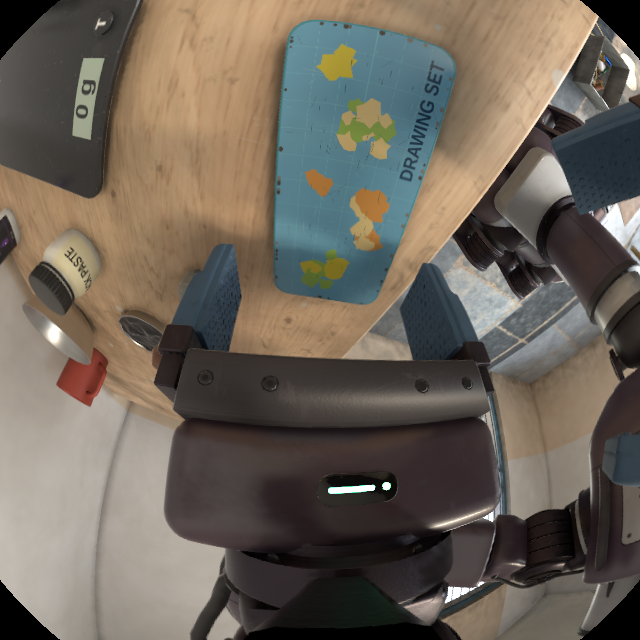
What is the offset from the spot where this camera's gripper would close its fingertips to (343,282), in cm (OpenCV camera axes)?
(1.2, -0.5, 4.3)

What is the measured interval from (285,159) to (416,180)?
69mm

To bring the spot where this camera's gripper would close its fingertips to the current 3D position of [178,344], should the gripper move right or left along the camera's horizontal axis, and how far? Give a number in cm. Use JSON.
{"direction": "left", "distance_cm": 5.0}

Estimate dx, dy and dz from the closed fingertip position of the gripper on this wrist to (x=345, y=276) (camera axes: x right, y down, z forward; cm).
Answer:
(1.3, -0.8, 3.9)

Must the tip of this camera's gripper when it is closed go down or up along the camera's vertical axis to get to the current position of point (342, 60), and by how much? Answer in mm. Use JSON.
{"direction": "up", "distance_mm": 92}

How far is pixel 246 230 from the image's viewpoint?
169 mm

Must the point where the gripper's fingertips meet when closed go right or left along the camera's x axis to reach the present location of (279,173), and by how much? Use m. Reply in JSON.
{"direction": "left", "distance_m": 0.026}

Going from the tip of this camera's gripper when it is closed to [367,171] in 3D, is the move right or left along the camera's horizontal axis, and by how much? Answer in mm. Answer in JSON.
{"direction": "right", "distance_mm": 20}

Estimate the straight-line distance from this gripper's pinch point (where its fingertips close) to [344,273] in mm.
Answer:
40

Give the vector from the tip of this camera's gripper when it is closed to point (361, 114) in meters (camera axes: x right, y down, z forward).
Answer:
(0.015, -0.074, -0.043)

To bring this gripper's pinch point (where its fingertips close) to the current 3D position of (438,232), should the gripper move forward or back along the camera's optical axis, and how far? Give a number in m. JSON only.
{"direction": "forward", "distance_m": 0.024}

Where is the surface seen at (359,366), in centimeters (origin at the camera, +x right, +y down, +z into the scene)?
(1.1, 1.3, 6.9)

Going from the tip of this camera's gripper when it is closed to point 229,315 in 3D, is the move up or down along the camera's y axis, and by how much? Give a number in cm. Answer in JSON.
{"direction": "down", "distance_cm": 2.0}

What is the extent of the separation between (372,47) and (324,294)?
0.527ft

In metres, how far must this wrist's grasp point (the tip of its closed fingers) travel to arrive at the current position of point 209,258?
0.061

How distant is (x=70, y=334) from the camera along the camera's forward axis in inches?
9.16

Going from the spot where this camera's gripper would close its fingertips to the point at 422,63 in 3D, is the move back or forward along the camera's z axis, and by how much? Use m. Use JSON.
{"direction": "back", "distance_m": 0.069}

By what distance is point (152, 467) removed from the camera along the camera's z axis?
0.768 m

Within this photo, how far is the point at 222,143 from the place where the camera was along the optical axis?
4.62 inches
